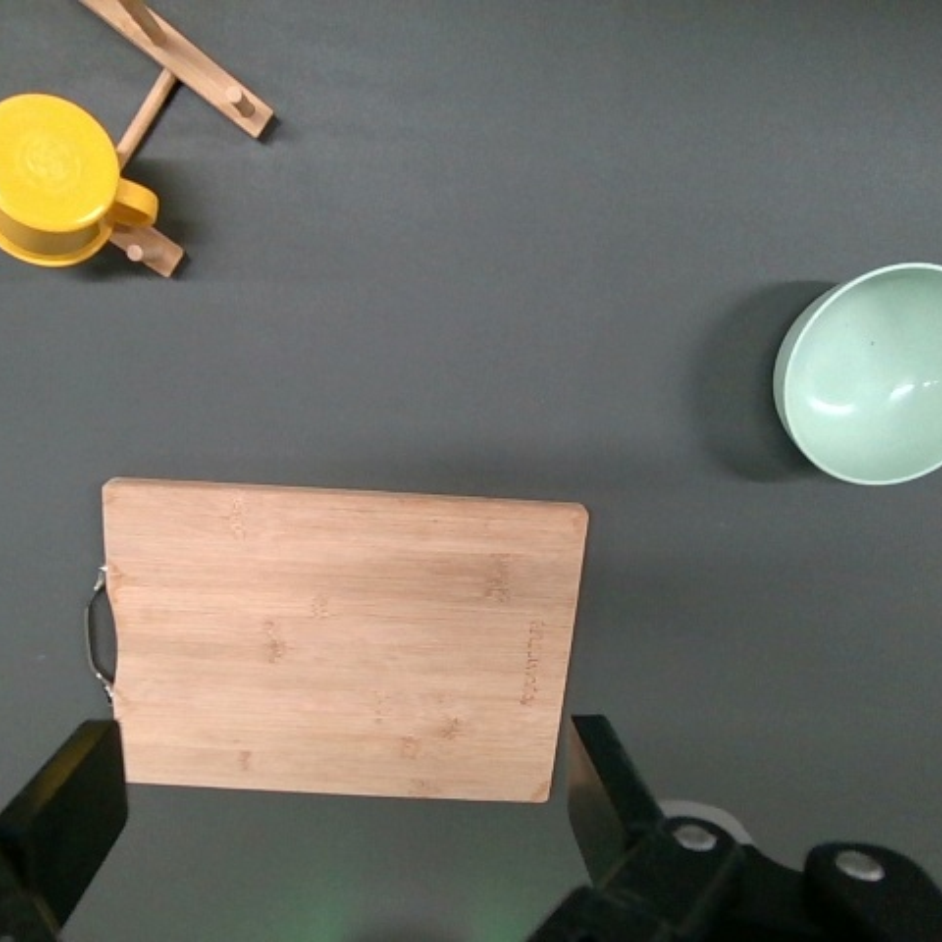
**Question:** The cutting board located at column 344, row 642: left or right of the hand? Use a full sentence.
**Answer:** To reach the cutting board, the hand has to go left.

**Question:** Determine the axial distance between the fingertips and the cutting board. Use a full sentence.
**Answer:** The approach depth from the fingertips to the cutting board is about 376mm.

